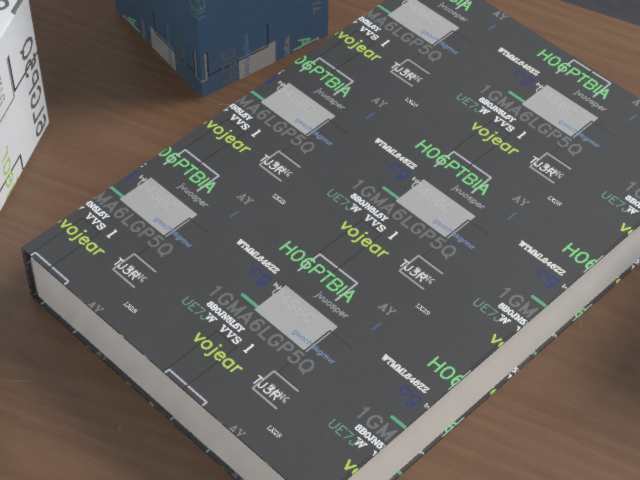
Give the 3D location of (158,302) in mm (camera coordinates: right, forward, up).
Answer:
(-60, 591, -23)

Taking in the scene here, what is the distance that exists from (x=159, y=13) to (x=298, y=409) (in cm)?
22.1

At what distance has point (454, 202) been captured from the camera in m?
0.625

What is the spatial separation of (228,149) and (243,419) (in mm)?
131

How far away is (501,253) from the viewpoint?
0.608m

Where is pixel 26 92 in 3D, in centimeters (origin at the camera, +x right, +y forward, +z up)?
(-12.2, 66.0, 6.1)

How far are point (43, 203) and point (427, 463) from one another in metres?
0.200

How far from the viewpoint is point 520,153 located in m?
0.642

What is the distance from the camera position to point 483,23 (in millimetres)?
692

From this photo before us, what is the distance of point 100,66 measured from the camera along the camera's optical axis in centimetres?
71.7

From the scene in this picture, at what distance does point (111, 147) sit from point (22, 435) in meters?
0.149

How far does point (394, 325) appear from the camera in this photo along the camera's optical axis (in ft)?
1.920

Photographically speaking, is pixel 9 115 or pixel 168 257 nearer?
pixel 168 257

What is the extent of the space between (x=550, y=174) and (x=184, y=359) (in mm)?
169

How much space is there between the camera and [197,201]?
0.624 m

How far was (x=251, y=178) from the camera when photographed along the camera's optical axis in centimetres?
63.2

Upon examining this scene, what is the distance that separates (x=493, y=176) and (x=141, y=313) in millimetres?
153

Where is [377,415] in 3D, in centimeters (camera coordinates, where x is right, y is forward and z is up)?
(2.0, 56.0, -6.2)

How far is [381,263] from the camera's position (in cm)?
60.4

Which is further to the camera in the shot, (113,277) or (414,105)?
(414,105)
